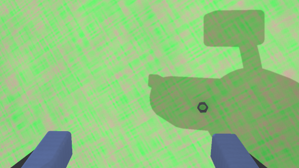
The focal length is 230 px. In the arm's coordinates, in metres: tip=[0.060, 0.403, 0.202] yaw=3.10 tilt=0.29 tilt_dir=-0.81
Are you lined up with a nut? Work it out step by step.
Nut: pixel (200, 109)
Going straight down, the gripper lands at: (172, 90)
Error right in the picture ~ 0.029 m
Error up in the picture ~ -0.018 m
Picture right, in the arm's axes = (cos(yaw), sin(yaw)) = (cos(3.10), sin(3.10)) = (-0.999, 0.042)
Picture up, in the arm's axes = (-sin(yaw), cos(yaw)) = (-0.042, -0.999)
Move = error right * picture right + error up * picture up = 0.029 * (-0.999, 0.042) + (-0.018) * (-0.042, -0.999) = (-0.028, 0.019) m
Target = tip + move = (0.060, 0.403) + (-0.028, 0.019) = (0.032, 0.422) m
Length of the move = sqrt((-0.028)**2 + 0.019**2) = 0.034 m
Lined up (within 0.02 m)? 0.034 >= 0.02, so no
